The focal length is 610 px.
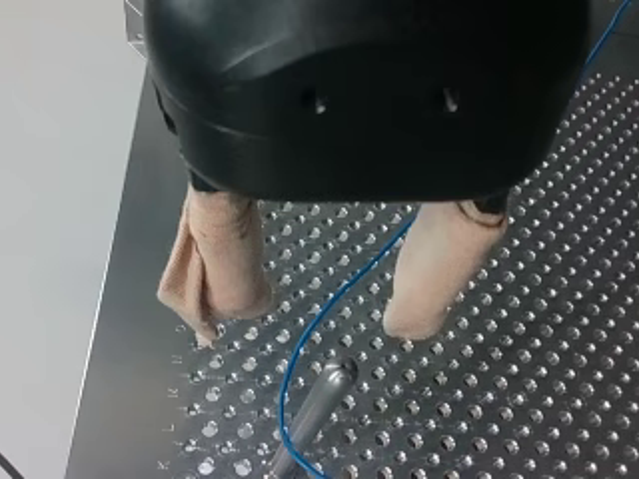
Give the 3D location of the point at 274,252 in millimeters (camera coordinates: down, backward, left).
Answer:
(9, -409, 30)

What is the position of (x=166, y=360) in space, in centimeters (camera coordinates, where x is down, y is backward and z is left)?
(7.1, -35.4, 9.0)

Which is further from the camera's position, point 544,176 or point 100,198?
point 544,176

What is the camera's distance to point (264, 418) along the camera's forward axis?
1.145 feet

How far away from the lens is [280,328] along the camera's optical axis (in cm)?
38.0

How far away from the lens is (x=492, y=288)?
431 millimetres

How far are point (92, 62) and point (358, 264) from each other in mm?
288

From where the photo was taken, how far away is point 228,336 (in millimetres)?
369

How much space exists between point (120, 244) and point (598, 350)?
0.327 meters

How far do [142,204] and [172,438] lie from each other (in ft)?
0.523

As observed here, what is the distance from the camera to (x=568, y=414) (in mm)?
388

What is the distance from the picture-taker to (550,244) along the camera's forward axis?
46.0 centimetres

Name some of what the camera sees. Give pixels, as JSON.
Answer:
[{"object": "blue cable", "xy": [334, 300]}]

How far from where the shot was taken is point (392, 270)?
1.367 ft

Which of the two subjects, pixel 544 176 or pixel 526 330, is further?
pixel 544 176

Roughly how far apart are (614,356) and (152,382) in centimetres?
30.5

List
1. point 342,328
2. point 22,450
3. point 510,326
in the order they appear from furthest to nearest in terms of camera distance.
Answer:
1. point 510,326
2. point 342,328
3. point 22,450

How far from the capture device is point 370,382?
0.372m
